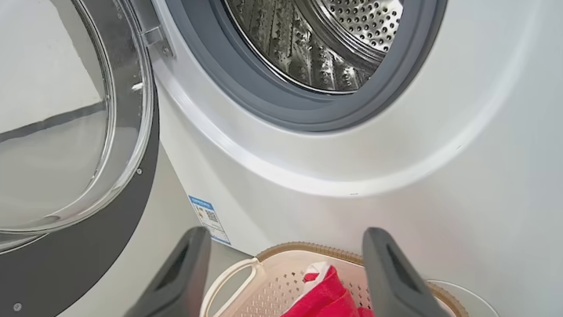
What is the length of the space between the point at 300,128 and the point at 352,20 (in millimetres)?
305

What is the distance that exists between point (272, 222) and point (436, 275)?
0.243m

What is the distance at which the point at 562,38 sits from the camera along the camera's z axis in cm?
24.7

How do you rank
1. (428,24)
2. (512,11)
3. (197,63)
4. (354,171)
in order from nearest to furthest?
(512,11)
(428,24)
(354,171)
(197,63)

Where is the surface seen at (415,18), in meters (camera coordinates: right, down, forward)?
(0.105, -0.110, 0.310)

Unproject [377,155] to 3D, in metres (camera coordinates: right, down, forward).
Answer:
(0.101, -0.003, 0.412)

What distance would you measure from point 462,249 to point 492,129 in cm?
14.5

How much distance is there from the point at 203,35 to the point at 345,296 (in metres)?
0.352

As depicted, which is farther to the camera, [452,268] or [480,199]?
[452,268]

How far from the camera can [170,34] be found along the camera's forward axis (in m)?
0.504

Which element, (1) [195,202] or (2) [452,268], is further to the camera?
(1) [195,202]

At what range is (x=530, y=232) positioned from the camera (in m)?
0.335

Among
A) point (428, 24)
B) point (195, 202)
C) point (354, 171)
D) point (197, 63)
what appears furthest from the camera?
point (195, 202)

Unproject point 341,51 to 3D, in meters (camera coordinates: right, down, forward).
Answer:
(0.099, -0.179, 0.655)

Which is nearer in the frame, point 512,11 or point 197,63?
point 512,11

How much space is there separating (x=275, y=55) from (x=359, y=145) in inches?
8.70

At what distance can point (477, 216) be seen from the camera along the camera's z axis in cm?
35.8

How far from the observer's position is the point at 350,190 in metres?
0.449

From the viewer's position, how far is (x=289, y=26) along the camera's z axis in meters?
0.636

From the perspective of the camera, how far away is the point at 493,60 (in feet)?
0.955

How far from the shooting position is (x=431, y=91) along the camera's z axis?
33.9 cm

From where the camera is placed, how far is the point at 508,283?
14.90 inches

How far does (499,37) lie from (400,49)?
0.075 metres
